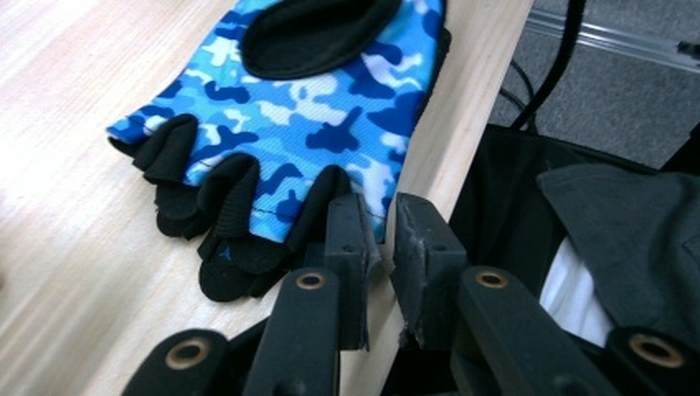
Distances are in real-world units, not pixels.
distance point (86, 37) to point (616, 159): 14.9 inches.
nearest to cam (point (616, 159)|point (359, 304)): Point (359, 304).
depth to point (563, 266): 7.8 inches.
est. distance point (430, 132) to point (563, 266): 4.9 inches.
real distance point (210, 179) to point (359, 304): 2.2 inches.
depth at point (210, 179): 4.0 inches.
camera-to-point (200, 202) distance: 4.1 inches.
